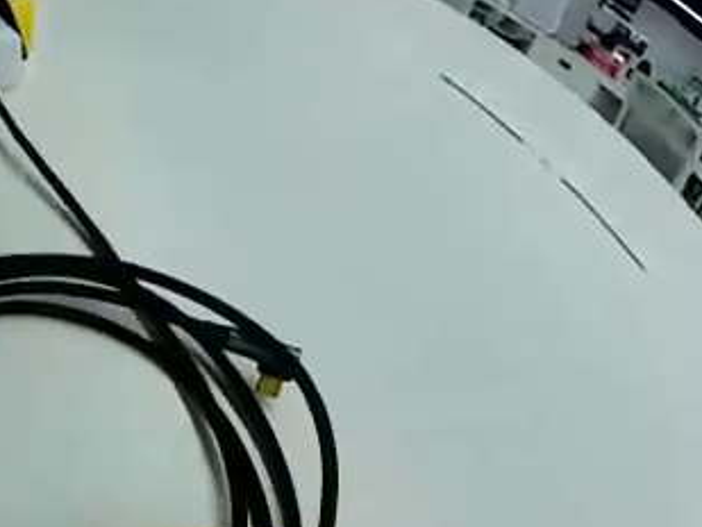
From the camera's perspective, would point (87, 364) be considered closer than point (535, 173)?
Yes

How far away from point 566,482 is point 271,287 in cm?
15.7

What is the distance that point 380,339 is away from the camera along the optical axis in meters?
0.193

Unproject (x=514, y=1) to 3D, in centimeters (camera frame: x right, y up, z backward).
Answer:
(103.0, 153.0, -239.9)

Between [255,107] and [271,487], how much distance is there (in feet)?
0.757

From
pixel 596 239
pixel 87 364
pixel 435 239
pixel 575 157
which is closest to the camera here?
pixel 87 364

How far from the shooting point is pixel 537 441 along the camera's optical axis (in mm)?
194

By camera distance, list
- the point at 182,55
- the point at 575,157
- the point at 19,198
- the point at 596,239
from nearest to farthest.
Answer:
1. the point at 19,198
2. the point at 182,55
3. the point at 596,239
4. the point at 575,157

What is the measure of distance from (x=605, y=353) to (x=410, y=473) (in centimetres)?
18.2

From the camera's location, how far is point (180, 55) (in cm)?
31.3

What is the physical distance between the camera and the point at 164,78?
28.0 centimetres

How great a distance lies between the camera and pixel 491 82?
2.000 feet

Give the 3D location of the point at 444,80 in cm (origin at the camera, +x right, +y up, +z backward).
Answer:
(11.2, 20.5, -50.8)

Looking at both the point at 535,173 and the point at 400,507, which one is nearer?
the point at 400,507

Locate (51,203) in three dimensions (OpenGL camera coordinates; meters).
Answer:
(-0.122, 0.029, -0.171)

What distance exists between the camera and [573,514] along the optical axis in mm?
175

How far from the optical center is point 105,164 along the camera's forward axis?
201 millimetres

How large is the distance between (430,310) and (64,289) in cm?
15.5

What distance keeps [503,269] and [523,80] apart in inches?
24.22

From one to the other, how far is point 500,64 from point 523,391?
711 millimetres

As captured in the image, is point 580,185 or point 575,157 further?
point 575,157

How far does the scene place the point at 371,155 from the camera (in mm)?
301

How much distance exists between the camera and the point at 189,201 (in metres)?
0.205
